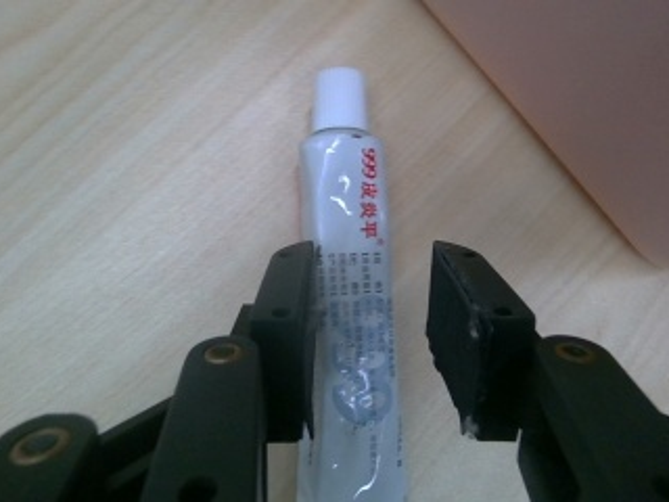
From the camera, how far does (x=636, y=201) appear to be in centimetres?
12.5

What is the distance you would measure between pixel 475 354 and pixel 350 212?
4.9 centimetres

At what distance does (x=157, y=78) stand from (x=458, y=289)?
0.098m

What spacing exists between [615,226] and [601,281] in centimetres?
1.8

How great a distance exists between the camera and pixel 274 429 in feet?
0.247

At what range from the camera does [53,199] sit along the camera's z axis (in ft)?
0.382

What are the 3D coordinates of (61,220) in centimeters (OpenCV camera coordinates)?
(-7.1, -0.8, 11.7)

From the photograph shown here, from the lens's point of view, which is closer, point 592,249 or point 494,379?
point 494,379

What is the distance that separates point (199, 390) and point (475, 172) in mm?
106

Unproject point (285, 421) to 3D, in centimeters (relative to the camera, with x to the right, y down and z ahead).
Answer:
(-0.8, 2.8, 7.5)

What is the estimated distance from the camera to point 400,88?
0.135 meters

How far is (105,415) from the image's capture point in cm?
11.6

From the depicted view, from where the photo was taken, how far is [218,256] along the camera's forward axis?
123 millimetres

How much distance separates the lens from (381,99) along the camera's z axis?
0.134 m

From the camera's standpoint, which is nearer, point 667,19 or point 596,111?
point 667,19

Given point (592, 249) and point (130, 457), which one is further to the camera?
point (592, 249)

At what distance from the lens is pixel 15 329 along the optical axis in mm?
113
